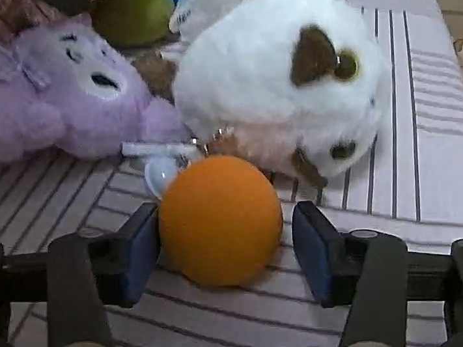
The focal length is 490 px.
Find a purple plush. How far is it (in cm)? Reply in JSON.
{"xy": [45, 97], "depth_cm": 18.3}
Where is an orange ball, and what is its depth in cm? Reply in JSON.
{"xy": [219, 219], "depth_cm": 14.0}
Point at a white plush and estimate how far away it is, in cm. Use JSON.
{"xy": [279, 78], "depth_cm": 15.5}
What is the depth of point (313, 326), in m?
0.14
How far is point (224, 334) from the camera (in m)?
0.14
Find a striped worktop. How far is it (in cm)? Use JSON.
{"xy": [417, 58], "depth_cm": 27.3}
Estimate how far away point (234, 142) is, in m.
0.17
